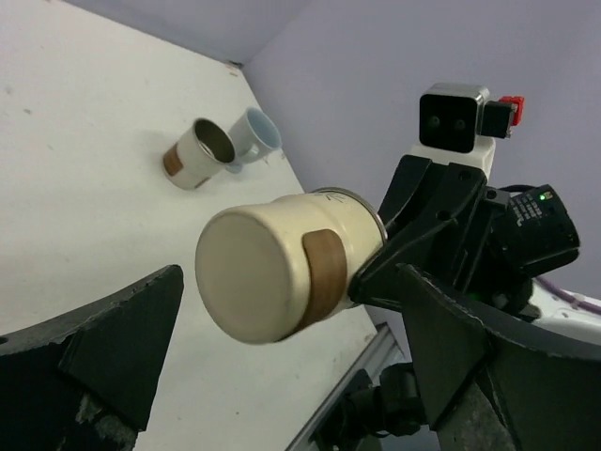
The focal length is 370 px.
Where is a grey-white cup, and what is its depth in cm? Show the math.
Location: (255, 136)
Edge pixels: (236, 120), (258, 159)
Apparent size = sqrt((258 - 236)^2 + (159 - 120)^2) = 45 px
Physical size: about 7.2 cm
Depth = focal length * physical size / apparent size = 370 * 7.2 / 45 = 59.2 cm
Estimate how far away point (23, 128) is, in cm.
39.3
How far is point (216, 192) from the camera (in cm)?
59.5
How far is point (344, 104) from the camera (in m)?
0.84
